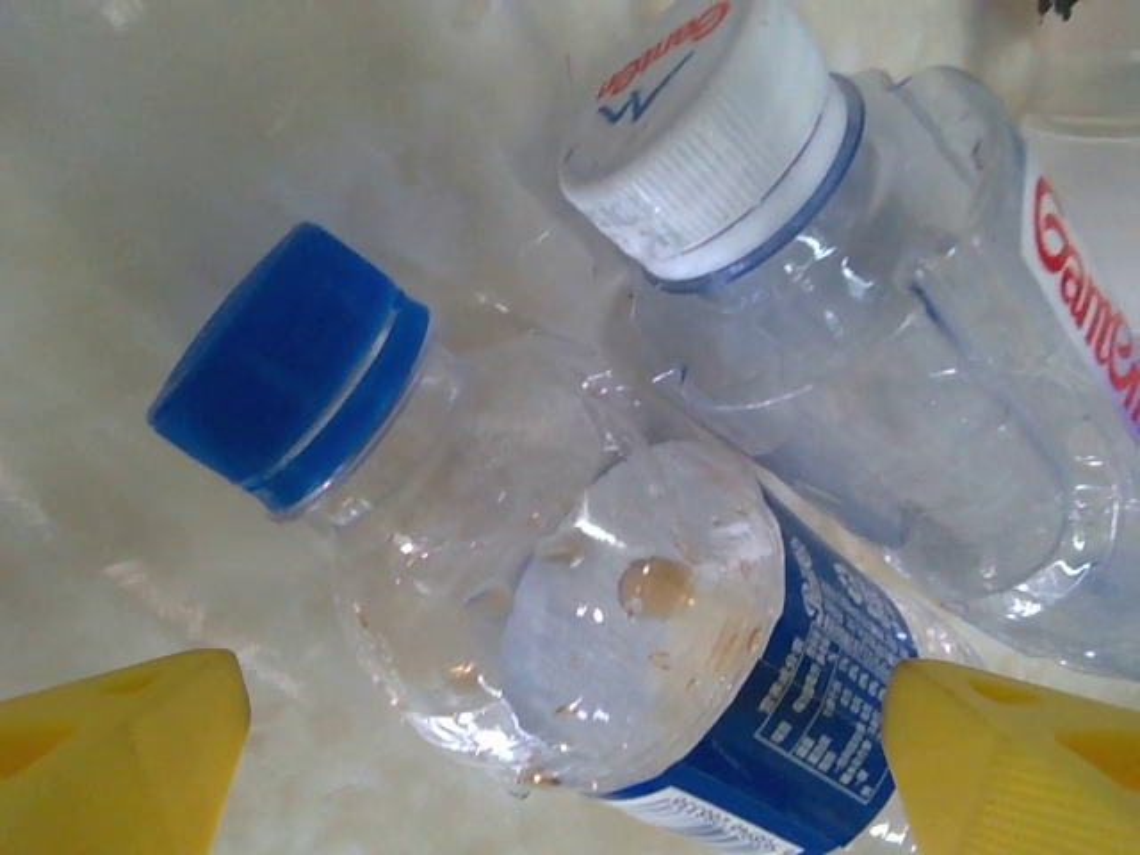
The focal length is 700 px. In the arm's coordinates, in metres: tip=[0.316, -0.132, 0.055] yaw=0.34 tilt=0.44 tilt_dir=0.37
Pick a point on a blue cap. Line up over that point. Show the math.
Blue cap: pixel (298, 369)
Going straight down, the gripper lands at: (564, 689)
Gap right in the image ≈ -0.026 m
Gap up in the image ≈ 0.046 m
Image right, in the arm's axes = (cos(yaw), sin(yaw)) = (cos(0.34), sin(0.34)) = (0.943, 0.333)
Image up, in the arm's axes = (-sin(yaw), cos(yaw)) = (-0.333, 0.943)
Move = gap right × image right + gap up × image up = -0.026 × (0.943, 0.333) + 0.046 × (-0.333, 0.943) = (-0.040, 0.035) m
Target = tip + move = (0.316, -0.132) + (-0.040, 0.035) = (0.276, -0.097) m
Distance to move = √((-0.040)² + 0.035²) = 0.053 m
Lined up already (within 0.02 m)? 0.053 ≥ 0.02, so no
